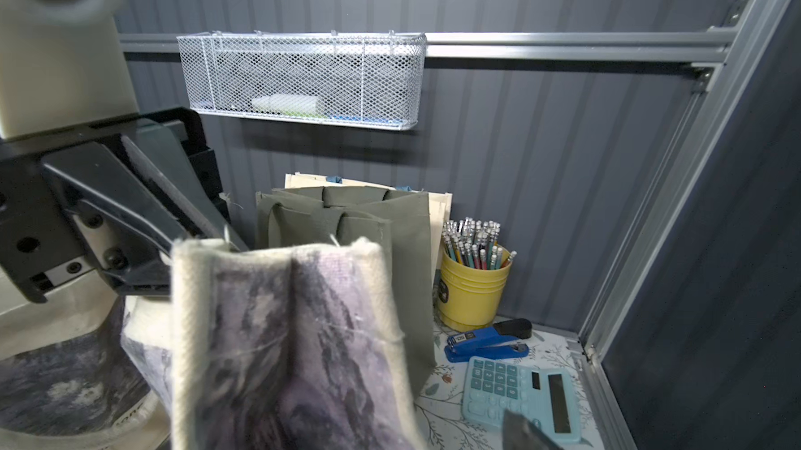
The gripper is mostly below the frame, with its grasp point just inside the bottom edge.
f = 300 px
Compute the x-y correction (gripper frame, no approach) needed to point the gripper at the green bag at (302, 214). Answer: 7.3 centimetres left, 2.5 centimetres down.
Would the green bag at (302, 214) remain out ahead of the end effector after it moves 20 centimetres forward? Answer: Yes.
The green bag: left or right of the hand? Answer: Left.
